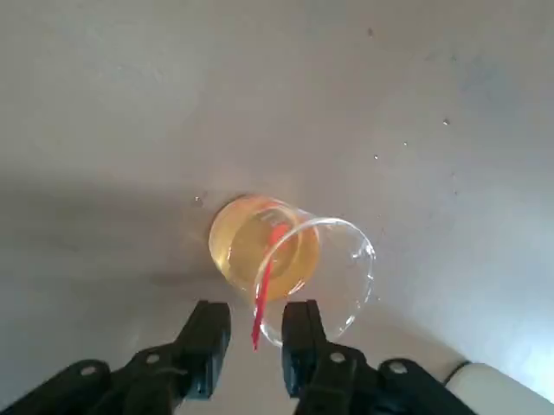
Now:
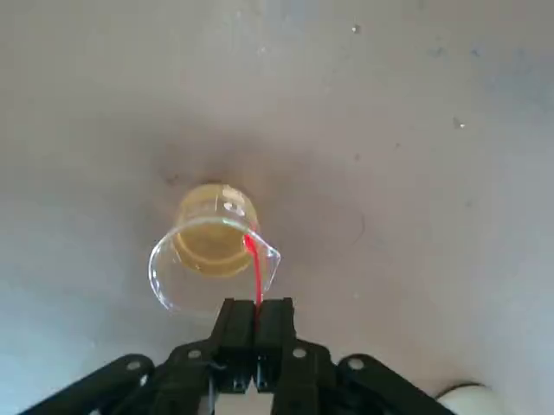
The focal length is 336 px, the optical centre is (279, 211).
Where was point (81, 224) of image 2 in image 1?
[82, 274]
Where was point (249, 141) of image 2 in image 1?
[280, 149]
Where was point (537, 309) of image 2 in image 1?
[503, 280]
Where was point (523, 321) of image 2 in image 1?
[495, 292]
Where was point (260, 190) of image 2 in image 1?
[292, 202]
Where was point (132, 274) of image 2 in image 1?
[149, 328]
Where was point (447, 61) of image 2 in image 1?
[433, 68]
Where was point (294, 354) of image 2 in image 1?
on the gripper
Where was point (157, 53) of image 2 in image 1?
[182, 52]
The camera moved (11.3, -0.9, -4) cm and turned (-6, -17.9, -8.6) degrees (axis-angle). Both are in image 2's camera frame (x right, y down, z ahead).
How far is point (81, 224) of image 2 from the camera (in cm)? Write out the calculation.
Match in image 1: (82, 274)
Lens distortion: small
Without the rotation = (82, 274) rotated by (6, 17.9, 8.6) degrees = (202, 214)
Disparity in x = 202 - 81 = 121 px
Pixels from centre = 202 - 279 = -77 px
Depth = (focal length · move right - pixels from centre · move ahead) / disparity = (336 · 11.3 - (-77) · (-4)) / 121 = (3796.8 - 308) / 121 = 3488.8 / 121 = 28.8 cm
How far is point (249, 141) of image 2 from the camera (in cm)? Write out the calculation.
Match in image 1: (280, 149)
Lens distortion: small
Without the rotation = (280, 149) rotated by (6, 17.9, 8.6) degrees = (403, 116)
Disparity in x = 403 - 249 = 154 px
Pixels from centre = 403 - 279 = 124 px
Depth = (focal length · move right - pixels from centre · move ahead) / disparity = (336 · 11.3 - 124 · (-4)) / 154 = (3796.8 - (-496)) / 154 = 4292.8 / 154 = 27.9 cm
